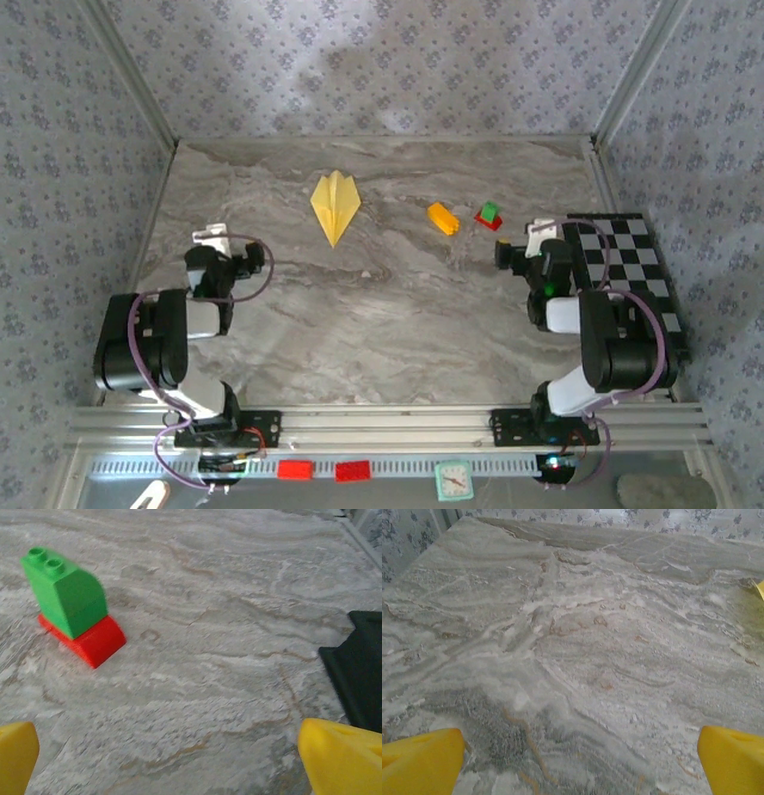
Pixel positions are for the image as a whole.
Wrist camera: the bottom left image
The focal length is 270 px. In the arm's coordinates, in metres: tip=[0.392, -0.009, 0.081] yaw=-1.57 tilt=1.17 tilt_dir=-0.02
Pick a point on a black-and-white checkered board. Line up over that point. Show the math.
Black-and-white checkered board: at (358, 667)
Going straight down, the gripper lands at: (164, 778)
Offset right in the picture ≈ 0.122 m
Offset up in the picture ≈ 0.056 m
Picture right, in the arm's axes = (cos(yaw), sin(yaw)) = (cos(-1.57), sin(-1.57)) = (0.001, -1.000)
Picture up, in the arm's axes = (-sin(yaw), cos(yaw)) = (1.000, 0.001)
Move = offset right * picture right + offset up * picture up = 0.122 * (0.001, -1.000) + 0.056 * (1.000, 0.001) = (0.056, -0.122) m
Target = tip + move = (0.392, -0.009) + (0.056, -0.122) = (0.448, -0.131) m
Distance to move = sqrt(0.056^2 + (-0.122)^2) = 0.134 m
Lined up to begin with (within 0.02 m)? 0.134 >= 0.02, so no
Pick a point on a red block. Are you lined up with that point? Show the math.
Red block: at (101, 642)
Going straight down, the gripper lands at: (164, 778)
Offset right in the picture ≈ -0.042 m
Offset up in the picture ≈ 0.080 m
Picture right, in the arm's axes = (cos(yaw), sin(yaw)) = (cos(-1.57), sin(-1.57)) = (0.001, -1.000)
Picture up, in the arm's axes = (-sin(yaw), cos(yaw)) = (1.000, 0.001)
Move = offset right * picture right + offset up * picture up = -0.042 * (0.001, -1.000) + 0.080 * (1.000, 0.001) = (0.080, 0.042) m
Target = tip + move = (0.392, -0.009) + (0.080, 0.042) = (0.472, 0.033) m
Distance to move = sqrt(0.080^2 + 0.042^2) = 0.090 m
Lined up (within 0.02 m)? 0.090 >= 0.02, so no
